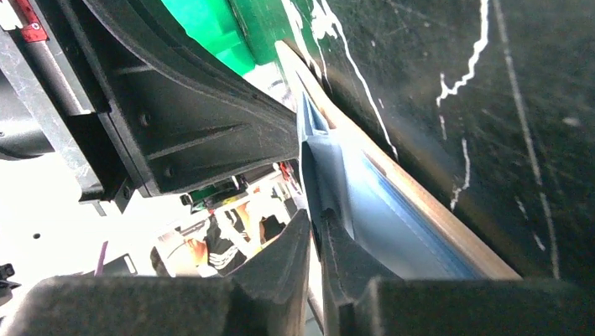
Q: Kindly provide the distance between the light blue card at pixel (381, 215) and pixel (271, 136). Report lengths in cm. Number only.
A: 8.4
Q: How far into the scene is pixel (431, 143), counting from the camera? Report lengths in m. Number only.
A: 0.076
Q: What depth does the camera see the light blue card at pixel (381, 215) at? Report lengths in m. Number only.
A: 0.112
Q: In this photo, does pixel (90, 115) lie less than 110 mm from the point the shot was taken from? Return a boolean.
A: false
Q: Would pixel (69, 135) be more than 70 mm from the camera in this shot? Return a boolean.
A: true
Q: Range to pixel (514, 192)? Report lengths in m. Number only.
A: 0.056
